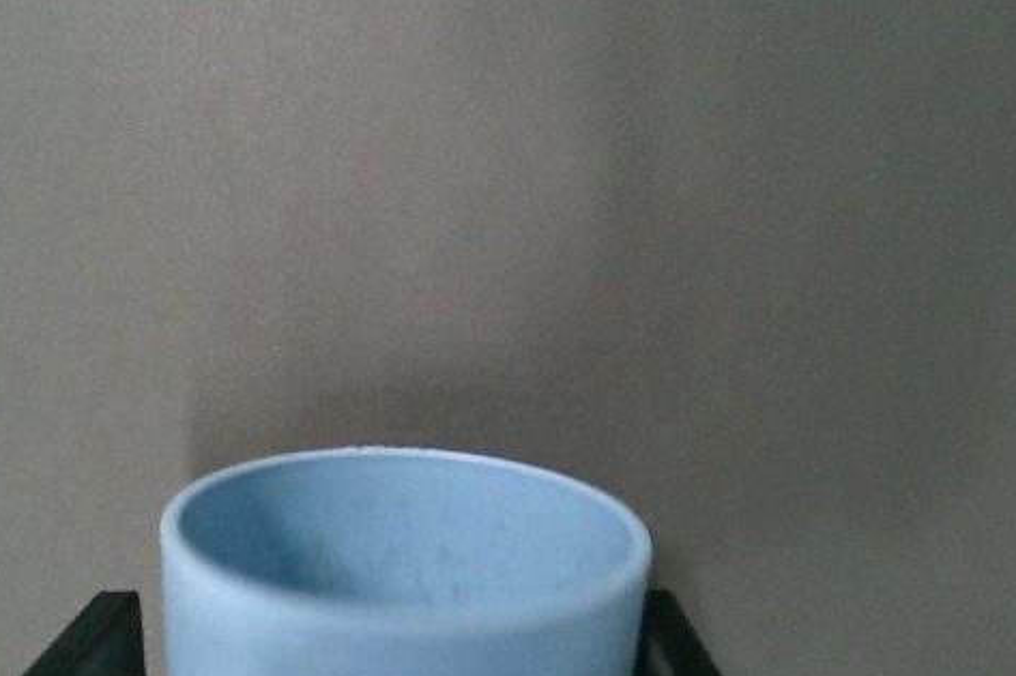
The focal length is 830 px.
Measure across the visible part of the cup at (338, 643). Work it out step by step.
Physical size ≈ 7.3 cm
Endpoints: (166, 643), (634, 643)
Size in the image = 634 − 166 = 468 px
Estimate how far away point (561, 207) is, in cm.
17.5
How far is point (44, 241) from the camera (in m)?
0.18
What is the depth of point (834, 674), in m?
0.17
